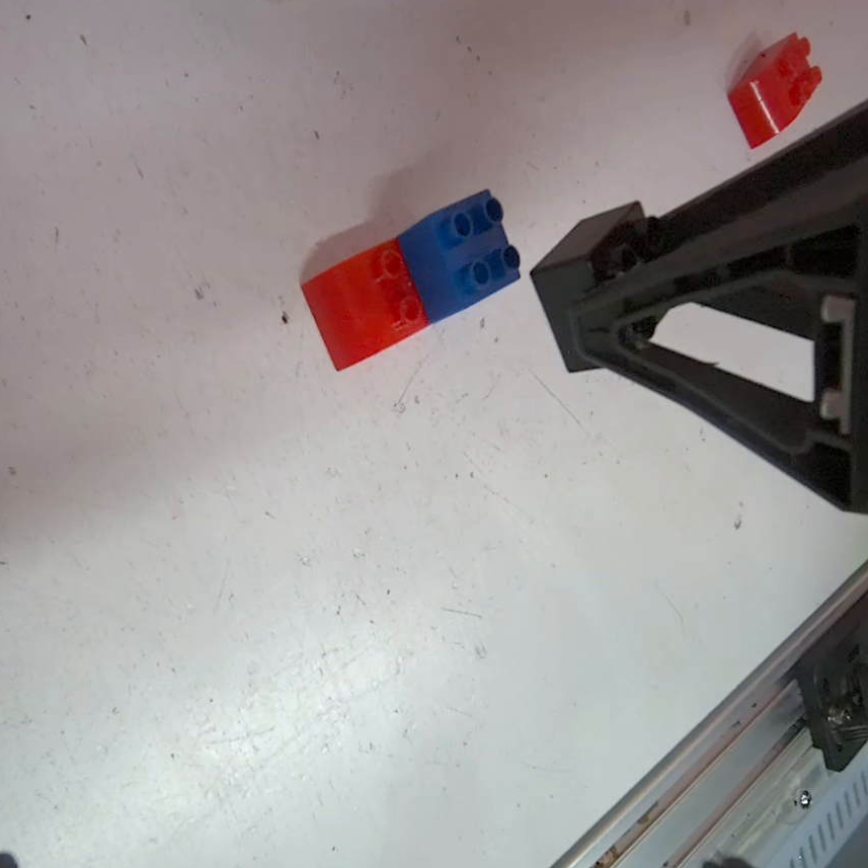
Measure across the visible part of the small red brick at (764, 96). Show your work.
Physical size ≈ 5.3 cm
Endpoints: (735, 115), (814, 66)
Size in the image = √((814 − 735)² + (115 − 66)²) = 93 px
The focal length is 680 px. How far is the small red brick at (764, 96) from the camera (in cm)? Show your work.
Distance = focal length × physical size / size in the image = 680 × 5.3 / 93 = 38.8 cm
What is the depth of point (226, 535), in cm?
22.9
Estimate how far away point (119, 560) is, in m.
0.212
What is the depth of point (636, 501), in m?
0.332
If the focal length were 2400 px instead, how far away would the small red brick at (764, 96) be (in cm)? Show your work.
Distance = focal length × physical size / size in the image = 2400 × 5.3 / 93 = 136.8 cm
